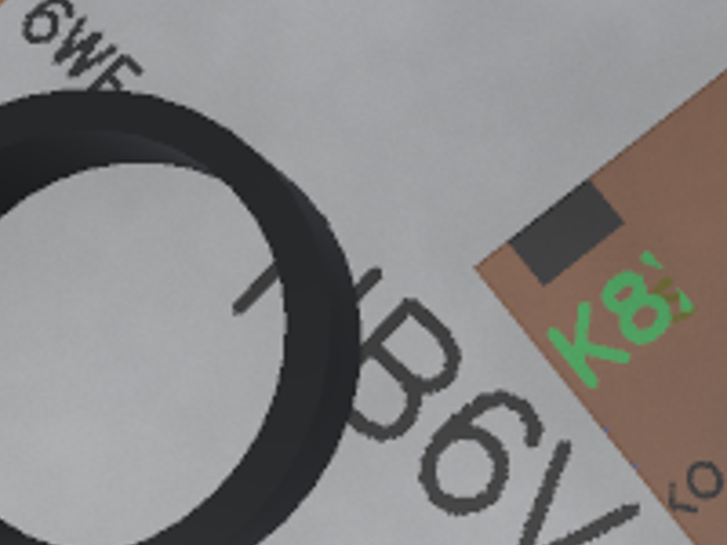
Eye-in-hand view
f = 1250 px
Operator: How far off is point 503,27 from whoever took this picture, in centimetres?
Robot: ~25.5 cm
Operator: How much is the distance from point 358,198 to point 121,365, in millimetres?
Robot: ~55 mm
